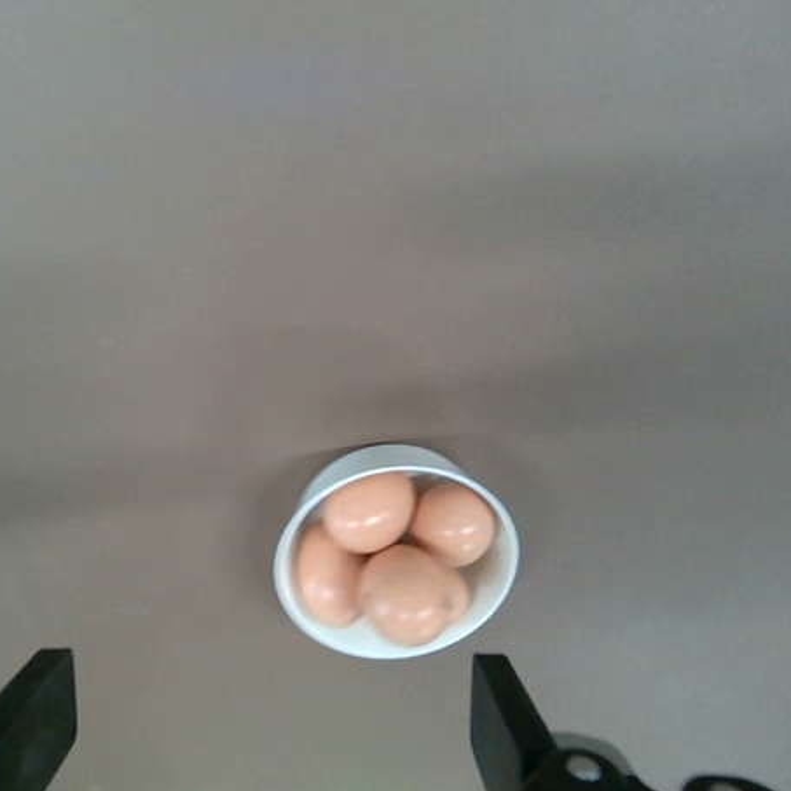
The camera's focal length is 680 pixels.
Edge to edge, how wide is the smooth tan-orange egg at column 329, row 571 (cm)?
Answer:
3 centimetres
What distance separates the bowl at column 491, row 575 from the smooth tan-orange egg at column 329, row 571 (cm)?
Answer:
8 centimetres
